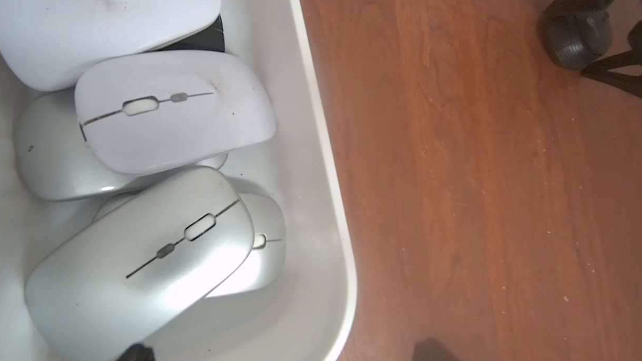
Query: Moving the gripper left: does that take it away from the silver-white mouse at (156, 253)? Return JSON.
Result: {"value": false}
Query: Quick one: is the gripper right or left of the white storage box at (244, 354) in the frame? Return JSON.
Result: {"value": "right"}
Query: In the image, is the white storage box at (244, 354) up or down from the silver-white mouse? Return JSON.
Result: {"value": "down"}
